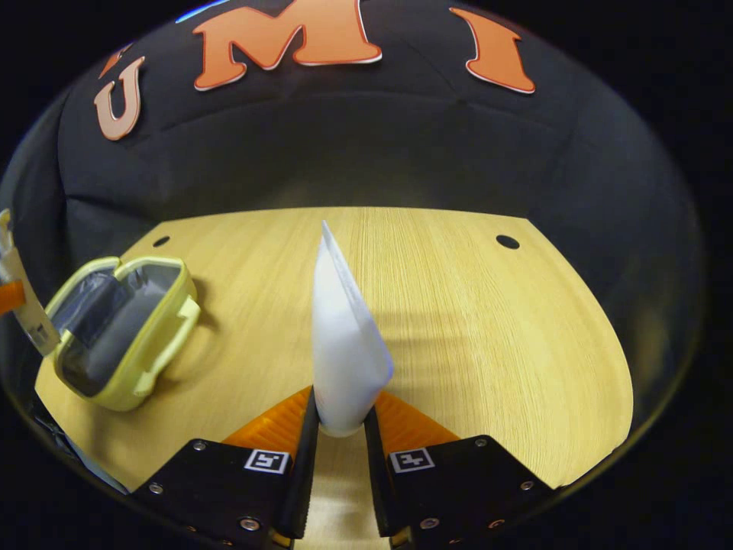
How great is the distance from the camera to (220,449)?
55mm

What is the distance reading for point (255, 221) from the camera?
0.54 m

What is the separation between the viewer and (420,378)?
0.24m

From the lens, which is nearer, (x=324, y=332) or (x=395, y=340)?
(x=324, y=332)

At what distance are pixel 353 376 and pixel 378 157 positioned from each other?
0.48 meters

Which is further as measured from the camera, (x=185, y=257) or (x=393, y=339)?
(x=185, y=257)

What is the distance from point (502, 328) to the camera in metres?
0.29

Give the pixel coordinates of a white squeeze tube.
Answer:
(345, 344)

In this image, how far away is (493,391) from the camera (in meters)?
0.22

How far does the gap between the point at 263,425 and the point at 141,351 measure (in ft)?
0.77

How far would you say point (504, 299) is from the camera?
337 millimetres

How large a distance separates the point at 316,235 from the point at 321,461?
431mm

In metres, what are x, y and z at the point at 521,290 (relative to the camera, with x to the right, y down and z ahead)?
(0.263, 0.027, 0.350)

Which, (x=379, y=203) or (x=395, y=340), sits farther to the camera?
(x=379, y=203)

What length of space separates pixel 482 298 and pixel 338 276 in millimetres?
315

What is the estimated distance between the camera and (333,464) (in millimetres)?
164

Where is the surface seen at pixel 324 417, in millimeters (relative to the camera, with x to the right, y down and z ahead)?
(-19, 83, 105)

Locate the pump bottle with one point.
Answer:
(30, 311)

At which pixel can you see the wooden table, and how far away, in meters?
(456, 321), 0.308 meters

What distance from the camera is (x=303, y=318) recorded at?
313 millimetres

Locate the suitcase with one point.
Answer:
(124, 332)
